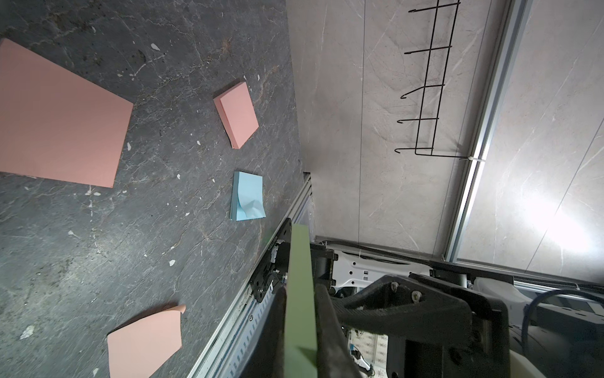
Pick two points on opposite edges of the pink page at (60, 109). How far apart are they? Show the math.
Real size ≈ 7.6 cm
Endpoints: (50, 178), (67, 69)
Apparent size = √((67 - 50)² + (178 - 69)²) = 110 px
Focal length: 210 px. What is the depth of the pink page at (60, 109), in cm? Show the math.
Distance from the camera = focal length × real size / apparent size = 210 × 7.6 / 110 = 14.5 cm
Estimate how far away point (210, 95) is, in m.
0.294
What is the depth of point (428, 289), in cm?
12.1
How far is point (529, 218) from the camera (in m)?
0.586
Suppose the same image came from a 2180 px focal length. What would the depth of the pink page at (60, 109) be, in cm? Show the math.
Distance from the camera = focal length × real size / apparent size = 2180 × 7.6 / 110 = 150.6 cm
